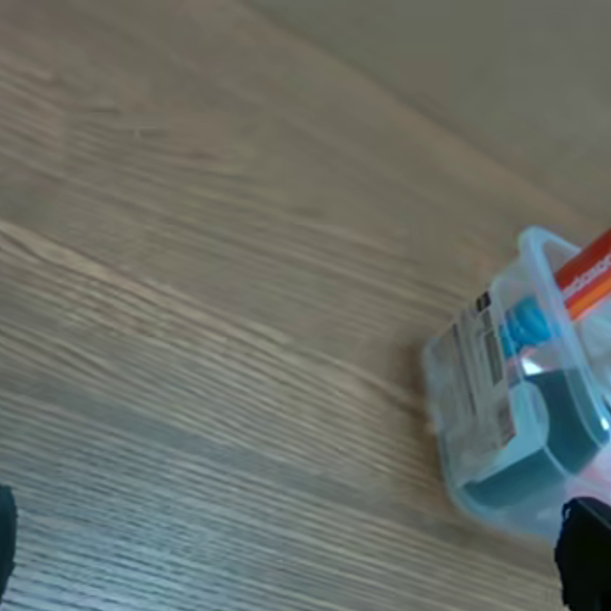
Input: Range to the container near (518, 409) (centimeters)?
Output: 25.3 centimetres
Input: How much do the fingers need to go left or right to get in line with the container near (518, 409) (centimeters)?
Output: 10.5 centimetres to the right
